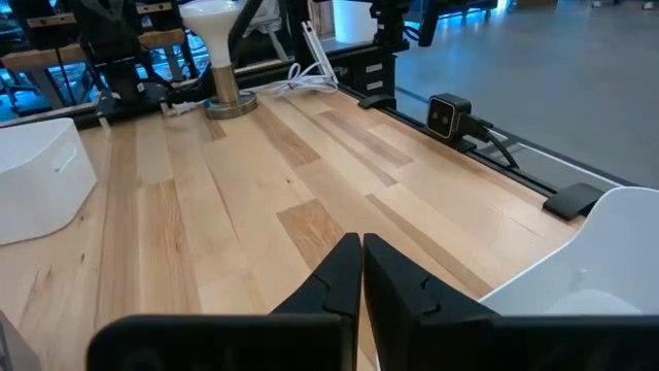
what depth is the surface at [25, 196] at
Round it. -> Maybe 32 centimeters.
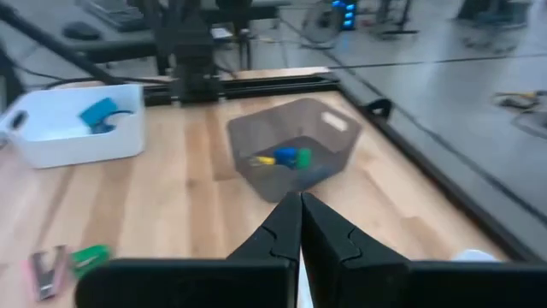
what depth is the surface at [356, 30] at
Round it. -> Maybe 481 centimeters.
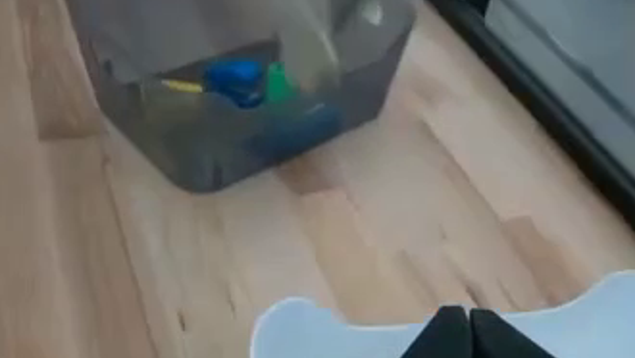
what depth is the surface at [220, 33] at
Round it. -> Maybe 51 centimeters.
